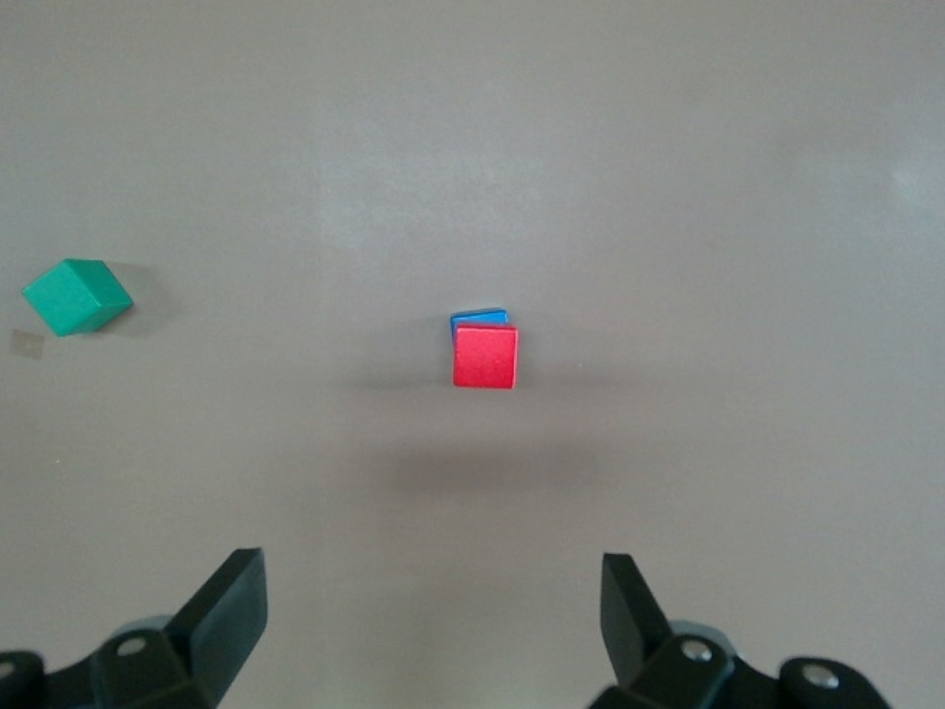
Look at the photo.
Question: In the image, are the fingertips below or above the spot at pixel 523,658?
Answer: Above

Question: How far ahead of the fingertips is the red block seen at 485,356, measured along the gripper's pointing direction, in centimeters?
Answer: Roughly 29.0 centimeters

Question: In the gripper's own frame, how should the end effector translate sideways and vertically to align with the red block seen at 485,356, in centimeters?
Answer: 2.0 centimeters to the right; 2.6 centimeters up

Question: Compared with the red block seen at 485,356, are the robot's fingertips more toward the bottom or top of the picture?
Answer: Bottom

